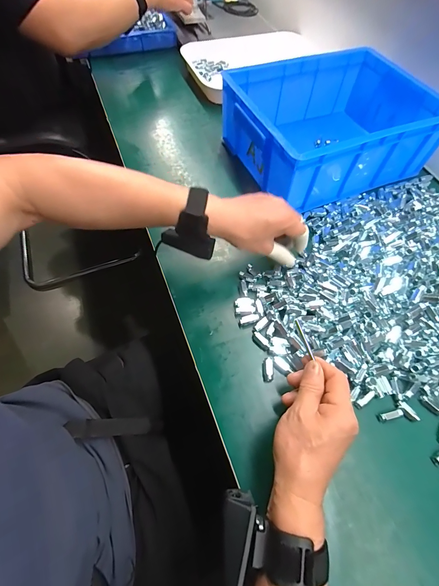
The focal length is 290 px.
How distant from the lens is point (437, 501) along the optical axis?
0.324 m

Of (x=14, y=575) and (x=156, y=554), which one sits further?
(x=156, y=554)

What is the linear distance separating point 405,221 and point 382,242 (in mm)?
55

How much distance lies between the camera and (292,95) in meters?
0.576

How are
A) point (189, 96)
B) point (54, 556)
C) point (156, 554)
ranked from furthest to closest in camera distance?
point (189, 96) → point (156, 554) → point (54, 556)

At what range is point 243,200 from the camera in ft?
1.199

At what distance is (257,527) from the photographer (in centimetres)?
26.6

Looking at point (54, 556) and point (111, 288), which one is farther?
point (111, 288)

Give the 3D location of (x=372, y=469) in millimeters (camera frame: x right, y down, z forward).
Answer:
(172, 196, 324)

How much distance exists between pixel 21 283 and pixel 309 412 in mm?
1366

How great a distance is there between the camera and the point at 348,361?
1.195 ft

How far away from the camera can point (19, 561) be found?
9.11 inches

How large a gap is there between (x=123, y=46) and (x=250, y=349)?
2.888ft

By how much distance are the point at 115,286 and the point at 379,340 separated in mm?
1134

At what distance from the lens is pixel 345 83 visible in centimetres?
59.2

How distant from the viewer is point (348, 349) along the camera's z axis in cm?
36.9

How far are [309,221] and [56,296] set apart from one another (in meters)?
1.167

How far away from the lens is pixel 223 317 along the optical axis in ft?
1.345

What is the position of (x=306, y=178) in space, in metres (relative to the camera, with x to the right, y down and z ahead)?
(0.134, -0.177, 0.437)

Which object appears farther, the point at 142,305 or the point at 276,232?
the point at 142,305

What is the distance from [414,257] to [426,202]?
16.2 cm

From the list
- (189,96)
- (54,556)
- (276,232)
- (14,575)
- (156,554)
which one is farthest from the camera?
(189,96)

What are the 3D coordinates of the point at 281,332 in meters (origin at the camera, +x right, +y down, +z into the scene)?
(0.083, 0.051, 0.385)
